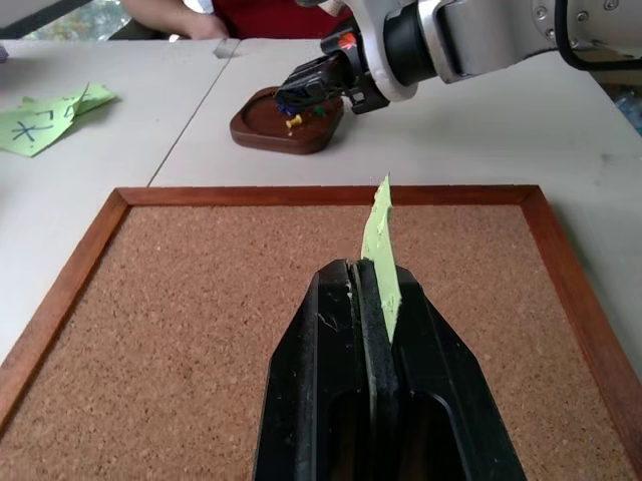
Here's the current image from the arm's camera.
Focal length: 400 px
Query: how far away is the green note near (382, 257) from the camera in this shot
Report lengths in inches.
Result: 3.2 in
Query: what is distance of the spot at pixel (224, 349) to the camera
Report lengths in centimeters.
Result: 20.0 cm
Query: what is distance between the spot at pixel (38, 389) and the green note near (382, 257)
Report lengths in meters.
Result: 0.197 m
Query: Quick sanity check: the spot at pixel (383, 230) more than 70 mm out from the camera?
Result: yes
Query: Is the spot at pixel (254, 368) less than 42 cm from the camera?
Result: yes
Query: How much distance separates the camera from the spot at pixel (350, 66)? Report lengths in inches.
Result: 10.2 in
